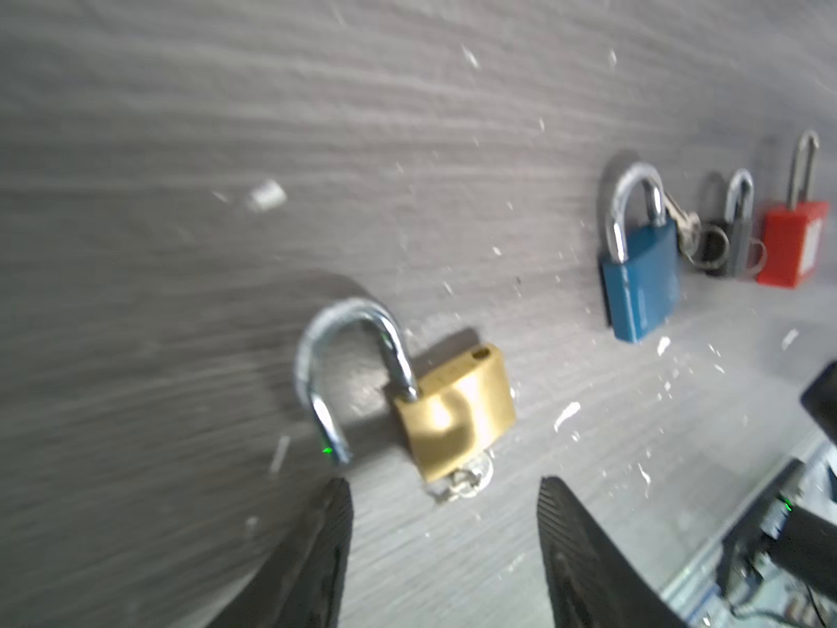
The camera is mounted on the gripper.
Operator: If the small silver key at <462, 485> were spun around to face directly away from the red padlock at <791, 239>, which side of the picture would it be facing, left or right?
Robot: left
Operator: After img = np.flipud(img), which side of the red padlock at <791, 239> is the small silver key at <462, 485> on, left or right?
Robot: left
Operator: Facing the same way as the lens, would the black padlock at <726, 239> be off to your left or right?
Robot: right
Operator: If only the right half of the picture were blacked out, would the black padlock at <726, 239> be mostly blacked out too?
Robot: yes
